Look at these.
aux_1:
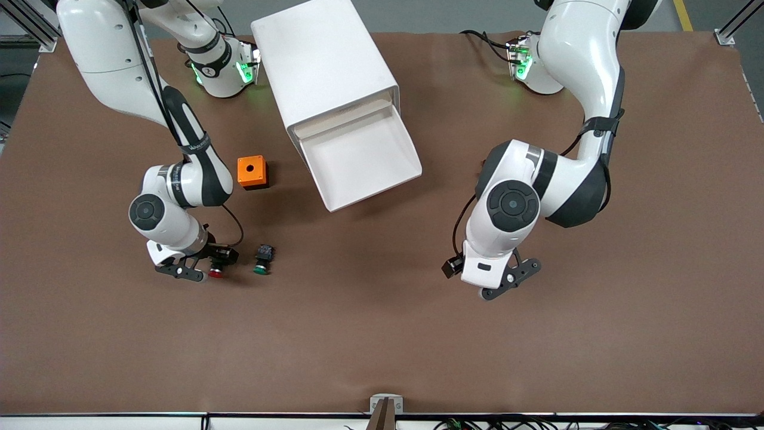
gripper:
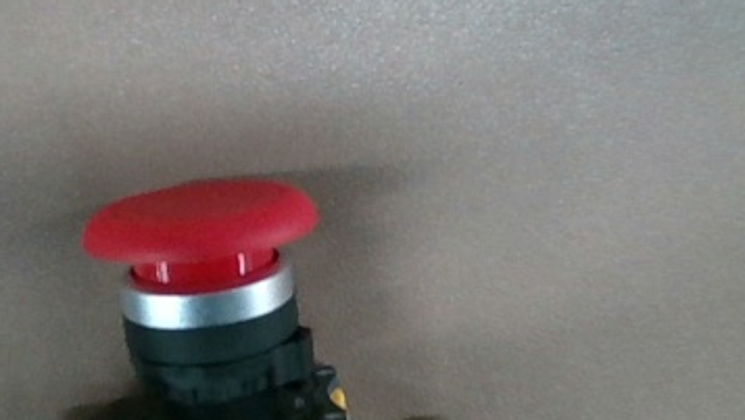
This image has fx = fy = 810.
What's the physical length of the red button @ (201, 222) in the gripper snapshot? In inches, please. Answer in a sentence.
That's around 1.4 in.
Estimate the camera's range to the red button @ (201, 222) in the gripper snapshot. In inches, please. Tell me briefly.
Close to 5.1 in.
